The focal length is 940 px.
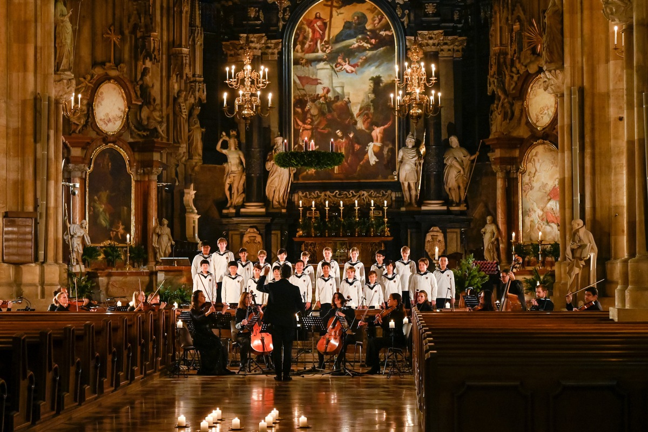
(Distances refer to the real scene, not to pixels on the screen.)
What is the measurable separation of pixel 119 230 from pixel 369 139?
868 centimetres

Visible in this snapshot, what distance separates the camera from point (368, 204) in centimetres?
2850

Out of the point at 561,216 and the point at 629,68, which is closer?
the point at 629,68

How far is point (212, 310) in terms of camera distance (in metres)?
14.4

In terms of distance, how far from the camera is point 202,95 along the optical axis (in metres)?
28.2

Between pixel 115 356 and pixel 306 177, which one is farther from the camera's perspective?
pixel 306 177

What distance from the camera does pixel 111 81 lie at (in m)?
23.6

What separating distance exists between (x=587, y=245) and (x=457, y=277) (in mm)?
5775

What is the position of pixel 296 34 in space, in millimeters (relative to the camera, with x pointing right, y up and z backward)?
(-871, 5676, -29531)

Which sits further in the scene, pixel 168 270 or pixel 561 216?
pixel 168 270

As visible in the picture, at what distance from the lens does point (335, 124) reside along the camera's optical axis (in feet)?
95.9

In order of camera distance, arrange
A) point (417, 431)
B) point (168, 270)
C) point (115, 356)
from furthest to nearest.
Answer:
1. point (168, 270)
2. point (115, 356)
3. point (417, 431)

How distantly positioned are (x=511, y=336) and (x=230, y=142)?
69.5 ft

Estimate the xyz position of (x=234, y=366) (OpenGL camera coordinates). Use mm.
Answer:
(-1454, -2432, -15242)

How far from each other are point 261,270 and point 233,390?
613 cm

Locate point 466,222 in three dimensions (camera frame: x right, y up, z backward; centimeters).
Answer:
(426, -20, -2819)

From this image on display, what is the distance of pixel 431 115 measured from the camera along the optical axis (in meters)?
27.6

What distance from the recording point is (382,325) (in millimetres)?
14859

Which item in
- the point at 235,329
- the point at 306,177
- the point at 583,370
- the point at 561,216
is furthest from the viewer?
the point at 306,177

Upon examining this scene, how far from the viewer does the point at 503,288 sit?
16.7 metres

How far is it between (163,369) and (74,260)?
826 cm

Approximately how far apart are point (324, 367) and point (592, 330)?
6.50 metres

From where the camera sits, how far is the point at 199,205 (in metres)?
28.9
